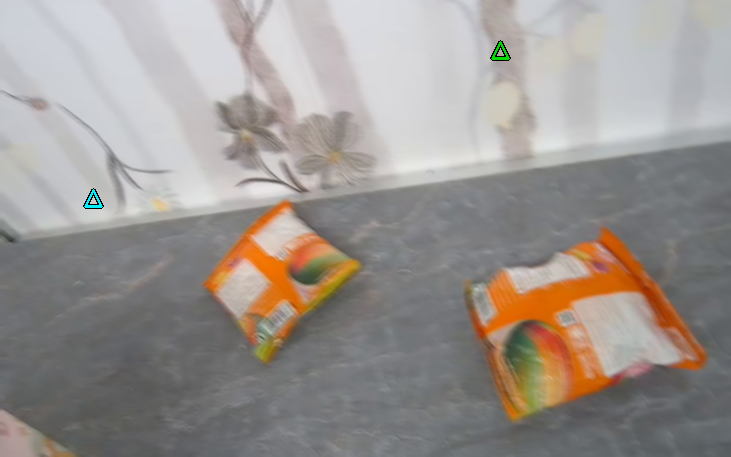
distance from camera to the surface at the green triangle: 51.9 cm.
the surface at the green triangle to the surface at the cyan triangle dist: 59.8 cm.
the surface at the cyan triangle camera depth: 74.0 cm.
